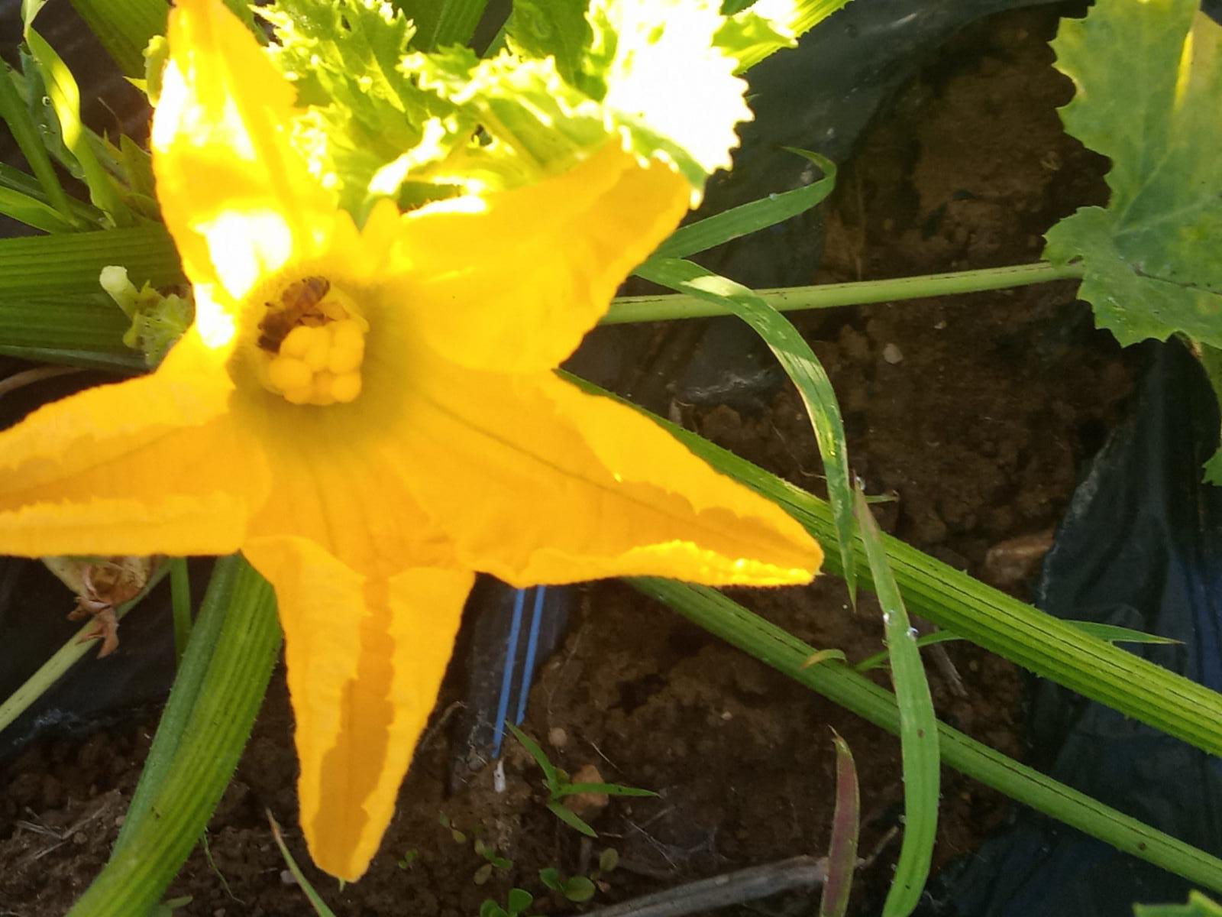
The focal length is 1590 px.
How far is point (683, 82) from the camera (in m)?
0.24
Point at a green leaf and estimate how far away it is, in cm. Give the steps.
Position in the image: (792, 366)
Endpoints: (675, 258), (855, 593)
Size in the image = √((855 − 675)² + (593 − 258)²) = 380 px
Actual size ≈ 7.3 cm
Depth = focal length × actual size / size in the image = 1590 × 7.3 / 380 = 30.5 cm
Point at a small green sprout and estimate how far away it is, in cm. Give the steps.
Position in the image: (567, 788)
Endpoints: (505, 724), (657, 795)
Size in the image = √((657 − 505)² + (795 − 724)²) = 168 px
Actual size ≈ 3.9 cm
Depth = focal length × actual size / size in the image = 1590 × 3.9 / 168 = 36.9 cm
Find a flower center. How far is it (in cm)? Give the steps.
Position in the image: (311, 344)
Endpoints: (311, 277), (315, 403)
Size in the image = √((315 − 311)² + (403 − 277)²) = 126 px
Actual size ≈ 2.3 cm
Depth = focal length × actual size / size in the image = 1590 × 2.3 / 126 = 29.0 cm
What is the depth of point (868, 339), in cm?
42.0
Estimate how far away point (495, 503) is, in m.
0.29
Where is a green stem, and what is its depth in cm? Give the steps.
Position in the image: (841, 291)
Endpoints: (602, 321), (1079, 273)
Size in the image = √((1079 − 602)² + (321 − 273)²) = 479 px
Actual size ≈ 11.2 cm
Depth = focal length × actual size / size in the image = 1590 × 11.2 / 479 = 37.2 cm
